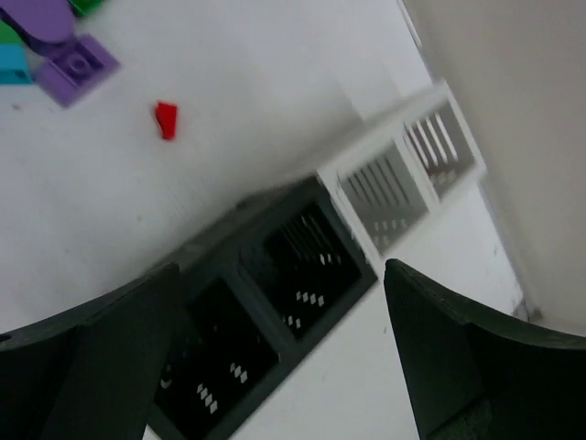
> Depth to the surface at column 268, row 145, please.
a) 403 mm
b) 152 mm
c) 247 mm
a) 403 mm
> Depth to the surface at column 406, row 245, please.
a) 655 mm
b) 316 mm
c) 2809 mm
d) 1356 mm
b) 316 mm
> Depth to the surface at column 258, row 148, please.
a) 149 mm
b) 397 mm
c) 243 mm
b) 397 mm
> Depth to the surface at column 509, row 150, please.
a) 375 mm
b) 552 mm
b) 552 mm
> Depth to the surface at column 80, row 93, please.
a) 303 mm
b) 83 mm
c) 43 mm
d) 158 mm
a) 303 mm
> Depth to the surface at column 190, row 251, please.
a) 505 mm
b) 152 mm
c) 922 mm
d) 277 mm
d) 277 mm
